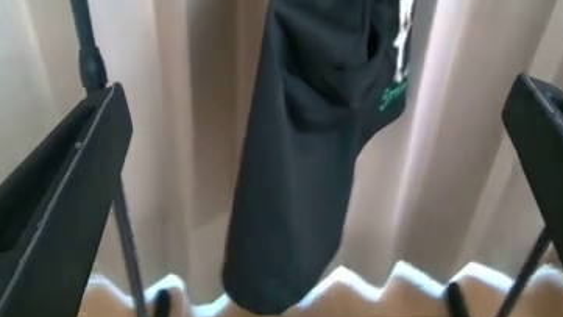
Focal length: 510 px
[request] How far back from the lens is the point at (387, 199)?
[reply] 114.6 cm
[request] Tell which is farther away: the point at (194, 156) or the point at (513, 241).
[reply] The point at (513, 241)
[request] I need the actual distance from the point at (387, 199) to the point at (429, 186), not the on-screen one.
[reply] 13.3 cm
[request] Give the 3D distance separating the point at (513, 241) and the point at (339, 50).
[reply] 101.7 cm
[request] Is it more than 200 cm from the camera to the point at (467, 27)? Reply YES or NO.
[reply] NO
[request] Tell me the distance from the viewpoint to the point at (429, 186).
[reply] 121.1 cm
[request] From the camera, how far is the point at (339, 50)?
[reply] 49.7 cm
